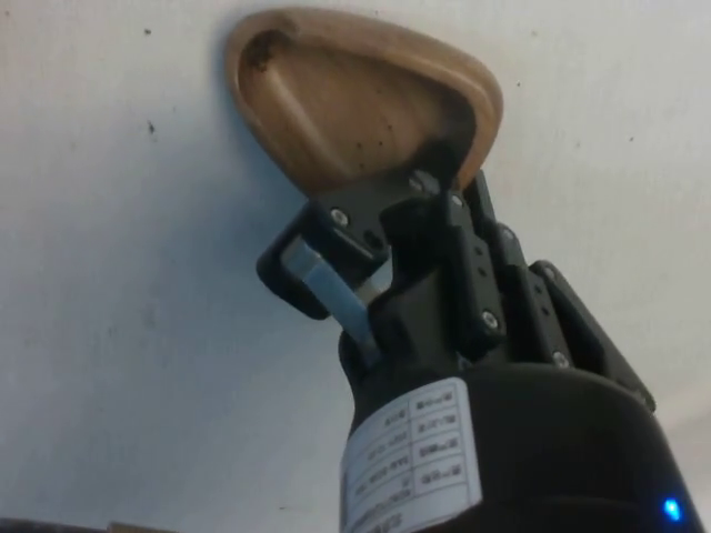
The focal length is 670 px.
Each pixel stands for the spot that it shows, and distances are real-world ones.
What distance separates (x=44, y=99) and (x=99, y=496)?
8.44 inches

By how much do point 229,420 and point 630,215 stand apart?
222 millimetres

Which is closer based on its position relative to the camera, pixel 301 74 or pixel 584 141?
pixel 301 74

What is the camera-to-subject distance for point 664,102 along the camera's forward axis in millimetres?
293

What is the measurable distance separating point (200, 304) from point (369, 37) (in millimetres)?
146

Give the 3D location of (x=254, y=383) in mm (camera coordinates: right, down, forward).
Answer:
(-51, 52, 335)

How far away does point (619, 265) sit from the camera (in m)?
0.342

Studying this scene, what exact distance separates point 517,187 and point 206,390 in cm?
17.6

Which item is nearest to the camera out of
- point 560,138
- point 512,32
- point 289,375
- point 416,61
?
point 416,61

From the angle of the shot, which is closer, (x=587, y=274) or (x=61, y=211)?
(x=61, y=211)

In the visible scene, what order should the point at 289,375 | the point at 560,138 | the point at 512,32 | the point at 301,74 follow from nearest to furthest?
the point at 301,74 → the point at 512,32 → the point at 560,138 → the point at 289,375

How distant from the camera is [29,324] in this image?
0.944 feet

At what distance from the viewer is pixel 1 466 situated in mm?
329

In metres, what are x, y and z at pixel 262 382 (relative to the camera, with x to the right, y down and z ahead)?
(-0.047, 0.052, 0.335)

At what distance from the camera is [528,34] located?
0.263m

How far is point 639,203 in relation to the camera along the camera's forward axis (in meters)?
0.322

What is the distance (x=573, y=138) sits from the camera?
294 mm

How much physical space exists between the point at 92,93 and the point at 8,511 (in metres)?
0.230

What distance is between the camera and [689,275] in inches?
14.02

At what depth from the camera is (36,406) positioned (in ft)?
1.028

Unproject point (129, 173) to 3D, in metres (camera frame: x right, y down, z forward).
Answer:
(-0.087, -0.040, 0.259)

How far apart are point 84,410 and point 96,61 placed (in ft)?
0.546

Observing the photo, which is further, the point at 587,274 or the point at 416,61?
the point at 587,274
